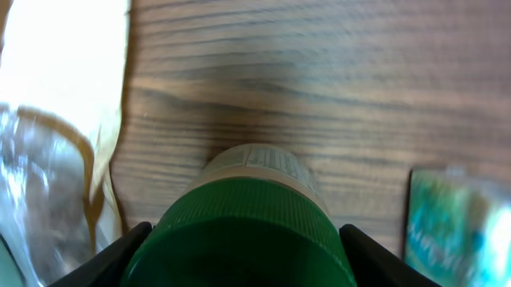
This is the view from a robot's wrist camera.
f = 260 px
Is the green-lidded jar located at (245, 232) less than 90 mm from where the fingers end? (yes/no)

Yes.

